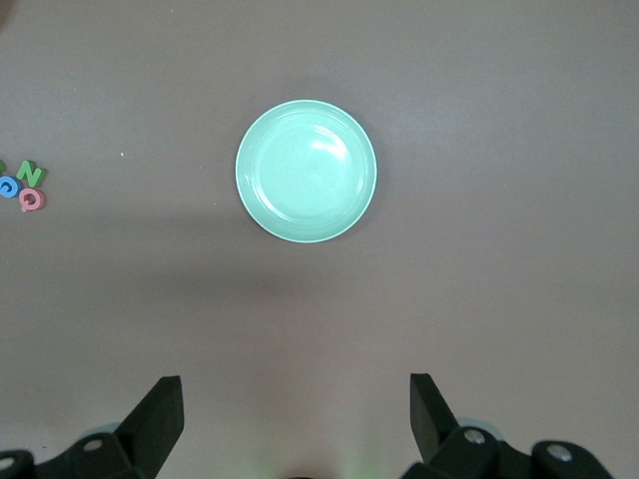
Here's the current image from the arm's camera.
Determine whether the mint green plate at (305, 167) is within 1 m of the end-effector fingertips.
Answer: yes
